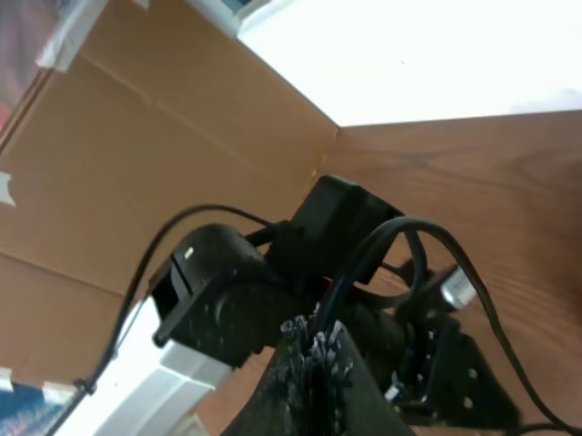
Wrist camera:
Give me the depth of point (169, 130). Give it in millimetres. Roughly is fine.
852 mm.
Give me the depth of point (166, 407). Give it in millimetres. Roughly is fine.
226 mm.
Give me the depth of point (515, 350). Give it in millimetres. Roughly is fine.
488 mm.
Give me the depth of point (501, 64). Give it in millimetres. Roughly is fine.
565 mm.
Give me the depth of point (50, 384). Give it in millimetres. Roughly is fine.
841 mm.
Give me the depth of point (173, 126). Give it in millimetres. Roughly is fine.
855 mm.
